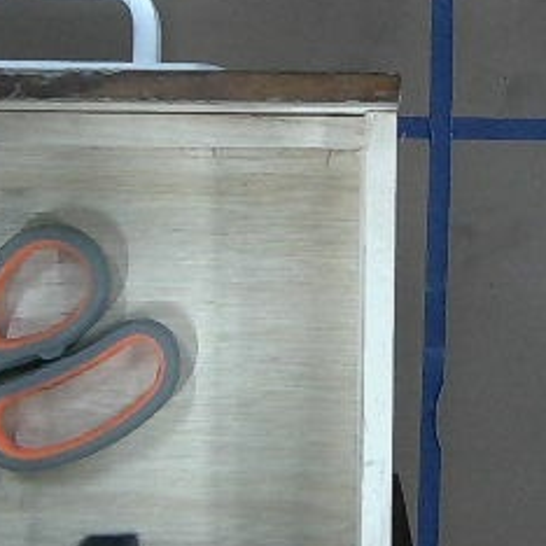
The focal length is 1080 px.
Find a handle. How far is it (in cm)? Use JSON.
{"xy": [122, 379], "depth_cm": 37.7}
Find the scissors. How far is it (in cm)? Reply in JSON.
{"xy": [17, 386], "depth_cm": 36.5}
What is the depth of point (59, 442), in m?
0.38
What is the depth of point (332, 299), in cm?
38.1
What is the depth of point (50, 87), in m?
0.31
